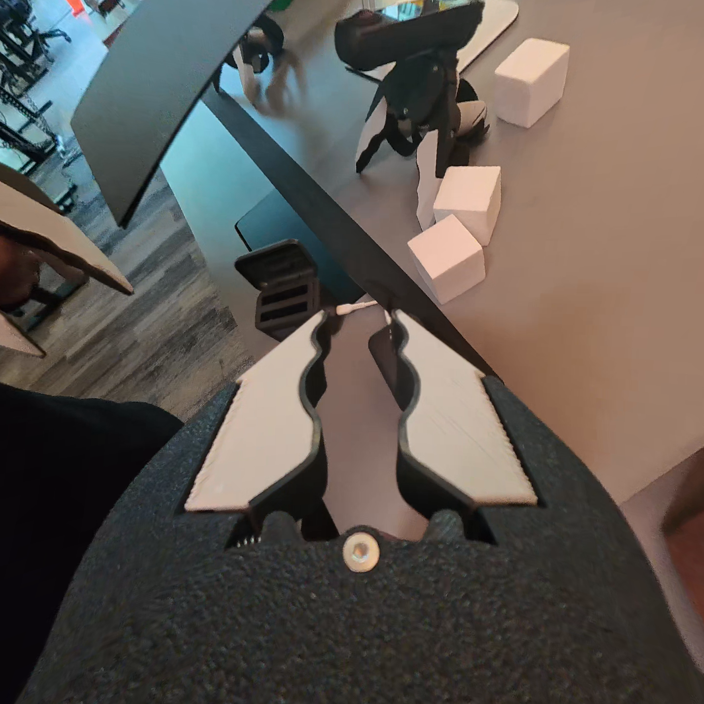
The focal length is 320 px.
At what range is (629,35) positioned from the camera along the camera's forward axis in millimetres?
321

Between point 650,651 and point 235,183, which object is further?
point 235,183

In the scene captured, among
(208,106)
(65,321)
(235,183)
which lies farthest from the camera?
(65,321)

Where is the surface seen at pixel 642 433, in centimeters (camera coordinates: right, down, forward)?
(20.4, 5.7, 21.8)

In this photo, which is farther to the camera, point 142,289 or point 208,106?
point 142,289

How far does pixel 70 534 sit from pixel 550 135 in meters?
0.53

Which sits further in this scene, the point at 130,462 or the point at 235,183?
the point at 235,183

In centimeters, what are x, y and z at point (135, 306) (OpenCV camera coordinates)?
(-125.8, -27.4, 192.2)

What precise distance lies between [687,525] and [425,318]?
233 millimetres

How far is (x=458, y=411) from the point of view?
8.3 cm

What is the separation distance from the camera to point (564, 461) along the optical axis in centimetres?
7.0

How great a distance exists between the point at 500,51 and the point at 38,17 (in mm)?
7683

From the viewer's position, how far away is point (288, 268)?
12.83 inches

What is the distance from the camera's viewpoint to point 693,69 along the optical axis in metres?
0.28

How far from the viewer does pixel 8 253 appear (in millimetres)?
233

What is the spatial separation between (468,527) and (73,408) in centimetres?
35.8

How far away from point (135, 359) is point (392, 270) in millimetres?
1852

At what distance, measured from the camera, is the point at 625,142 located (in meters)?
0.29

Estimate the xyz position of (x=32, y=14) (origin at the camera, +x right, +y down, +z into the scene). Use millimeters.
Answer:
(-4546, -4837, 4678)

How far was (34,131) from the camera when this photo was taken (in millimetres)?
3613

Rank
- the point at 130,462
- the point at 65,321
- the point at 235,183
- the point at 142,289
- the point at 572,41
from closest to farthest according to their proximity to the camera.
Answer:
the point at 130,462, the point at 572,41, the point at 235,183, the point at 142,289, the point at 65,321

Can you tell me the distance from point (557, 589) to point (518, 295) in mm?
279

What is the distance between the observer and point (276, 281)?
0.34 metres
